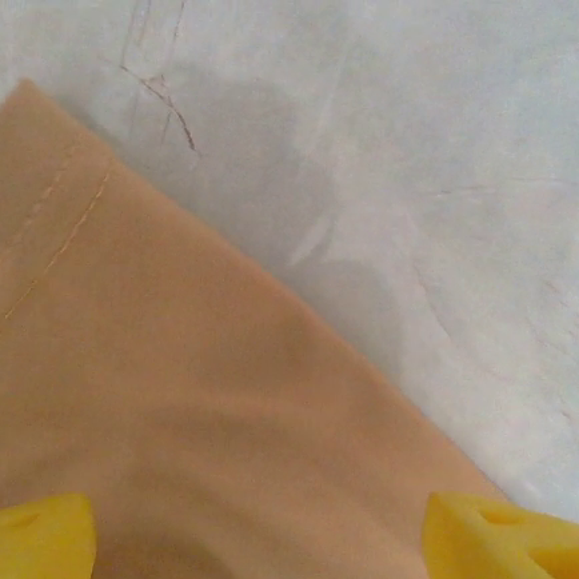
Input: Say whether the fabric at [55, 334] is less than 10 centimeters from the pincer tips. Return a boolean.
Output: True
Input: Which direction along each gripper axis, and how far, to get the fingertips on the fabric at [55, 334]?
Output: Left 3.9 centimeters, up 2.6 centimeters, forward 2.3 centimeters
